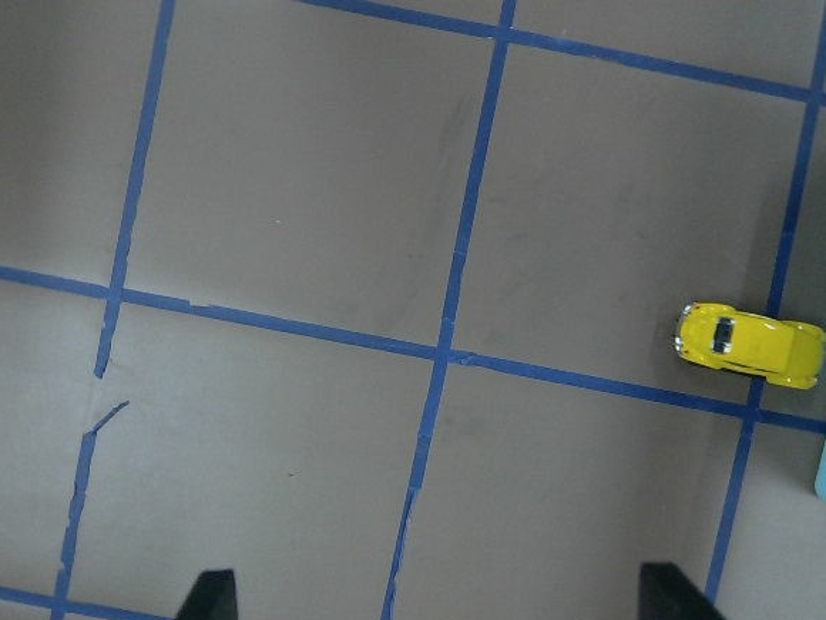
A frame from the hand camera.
Input: Do you know how far the fingertips are from the car at x=718, y=335? (in metres) Digits only.
Output: 0.386
